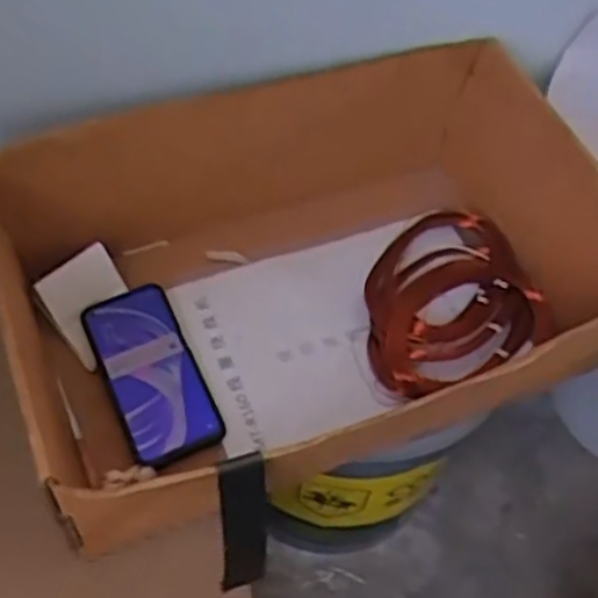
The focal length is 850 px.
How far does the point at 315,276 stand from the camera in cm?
83.3

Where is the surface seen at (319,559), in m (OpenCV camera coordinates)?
(0.026, 0.325, 1.065)

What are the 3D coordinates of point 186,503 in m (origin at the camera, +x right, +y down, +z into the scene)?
(-0.086, 0.156, 0.651)

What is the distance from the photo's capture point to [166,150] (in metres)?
0.771

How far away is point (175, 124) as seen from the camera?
0.762 meters

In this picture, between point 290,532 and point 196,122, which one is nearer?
point 196,122

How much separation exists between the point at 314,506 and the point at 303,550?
17.0 centimetres

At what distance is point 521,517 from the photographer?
1127 millimetres

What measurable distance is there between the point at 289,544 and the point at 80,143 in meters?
0.581

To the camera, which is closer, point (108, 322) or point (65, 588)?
point (65, 588)

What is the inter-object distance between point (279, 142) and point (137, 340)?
0.795 feet

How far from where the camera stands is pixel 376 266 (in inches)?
34.06

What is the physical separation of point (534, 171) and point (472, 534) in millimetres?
535

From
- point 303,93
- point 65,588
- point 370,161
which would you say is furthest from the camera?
point 370,161

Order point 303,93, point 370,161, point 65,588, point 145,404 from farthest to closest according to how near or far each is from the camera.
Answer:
point 370,161
point 303,93
point 145,404
point 65,588

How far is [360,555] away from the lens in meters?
1.072

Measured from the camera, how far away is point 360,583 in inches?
41.89

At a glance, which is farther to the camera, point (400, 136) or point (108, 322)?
point (400, 136)

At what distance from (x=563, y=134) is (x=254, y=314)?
1.041ft

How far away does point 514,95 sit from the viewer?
2.487ft

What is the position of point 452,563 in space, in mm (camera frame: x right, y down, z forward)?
(194, 335, 1083)

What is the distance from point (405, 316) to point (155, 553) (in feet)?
0.993

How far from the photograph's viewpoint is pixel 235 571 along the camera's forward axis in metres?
0.645
